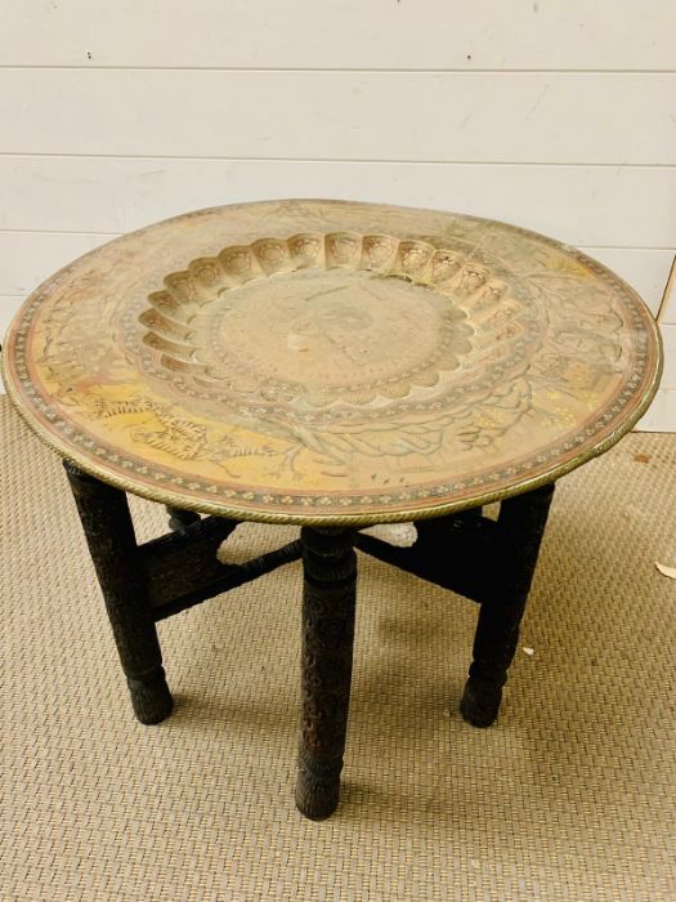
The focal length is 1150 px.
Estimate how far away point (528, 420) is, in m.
0.983
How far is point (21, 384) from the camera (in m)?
1.019
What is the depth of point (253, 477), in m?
0.926
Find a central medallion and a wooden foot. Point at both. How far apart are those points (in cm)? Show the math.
Central medallion: pixel (332, 325), depth ≈ 114.0 cm
Wooden foot: pixel (325, 666), depth ≈ 104.7 cm
Offset across the image ≈ 32.0 cm
Depth offset = 114.0 − 104.7 = 9.3 cm
Total distance = √(offset across the image² + depth offset²) = √(32.0² + 9.3²) = 33.3 cm
